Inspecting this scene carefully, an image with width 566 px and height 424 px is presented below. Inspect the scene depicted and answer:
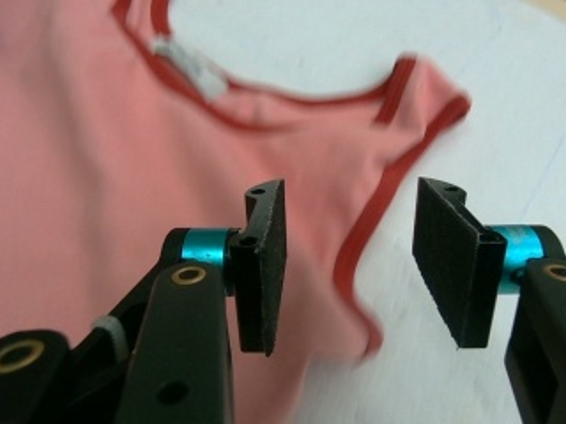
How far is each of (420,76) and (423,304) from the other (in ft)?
0.44

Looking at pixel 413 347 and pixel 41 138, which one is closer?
pixel 413 347

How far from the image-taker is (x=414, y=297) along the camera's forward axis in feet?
0.51

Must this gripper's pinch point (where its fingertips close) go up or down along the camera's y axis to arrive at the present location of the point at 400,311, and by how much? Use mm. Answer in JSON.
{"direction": "down", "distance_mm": 34}

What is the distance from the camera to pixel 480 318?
7.8 cm

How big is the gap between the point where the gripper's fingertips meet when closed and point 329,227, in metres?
0.06

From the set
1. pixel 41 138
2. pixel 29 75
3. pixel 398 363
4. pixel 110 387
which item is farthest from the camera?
pixel 29 75

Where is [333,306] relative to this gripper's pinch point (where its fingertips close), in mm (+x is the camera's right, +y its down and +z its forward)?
(2, 31, 38)

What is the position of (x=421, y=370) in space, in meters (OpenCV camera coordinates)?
(0.052, 0.060, 0.140)

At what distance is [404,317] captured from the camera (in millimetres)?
150

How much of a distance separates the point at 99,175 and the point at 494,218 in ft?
0.60

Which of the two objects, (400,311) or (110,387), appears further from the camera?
(400,311)

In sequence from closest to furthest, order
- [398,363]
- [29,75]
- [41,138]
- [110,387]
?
1. [110,387]
2. [398,363]
3. [41,138]
4. [29,75]

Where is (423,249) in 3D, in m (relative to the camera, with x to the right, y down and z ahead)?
(0.039, 0.011, 0.103)

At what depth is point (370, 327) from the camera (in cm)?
14.7

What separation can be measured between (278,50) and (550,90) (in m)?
0.17

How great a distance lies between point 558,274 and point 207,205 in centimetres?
13.4

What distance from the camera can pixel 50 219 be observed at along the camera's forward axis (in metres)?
0.16

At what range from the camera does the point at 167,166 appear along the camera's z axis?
181 mm

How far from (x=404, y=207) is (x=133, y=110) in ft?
0.46

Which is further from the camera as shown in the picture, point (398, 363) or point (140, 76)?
point (140, 76)

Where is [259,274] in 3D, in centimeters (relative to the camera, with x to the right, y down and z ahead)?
(-0.4, 1.2, 7.3)

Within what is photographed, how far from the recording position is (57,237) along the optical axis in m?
0.16

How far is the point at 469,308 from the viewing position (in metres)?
0.08

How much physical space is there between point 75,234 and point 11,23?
14.6cm

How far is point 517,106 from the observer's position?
0.22 m

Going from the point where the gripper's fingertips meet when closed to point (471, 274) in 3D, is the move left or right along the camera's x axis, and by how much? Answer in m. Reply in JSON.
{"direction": "right", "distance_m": 0.021}
